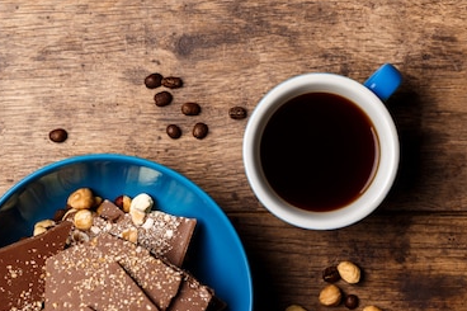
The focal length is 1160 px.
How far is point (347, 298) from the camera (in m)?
0.706
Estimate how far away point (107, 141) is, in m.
0.714
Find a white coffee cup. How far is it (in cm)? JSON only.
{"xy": [381, 133], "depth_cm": 67.0}
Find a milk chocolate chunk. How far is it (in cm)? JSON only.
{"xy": [6, 292], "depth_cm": 67.4}
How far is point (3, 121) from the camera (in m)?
0.720
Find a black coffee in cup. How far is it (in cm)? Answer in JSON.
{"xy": [319, 151], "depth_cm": 68.4}
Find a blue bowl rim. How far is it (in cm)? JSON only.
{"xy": [130, 161], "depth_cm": 67.9}
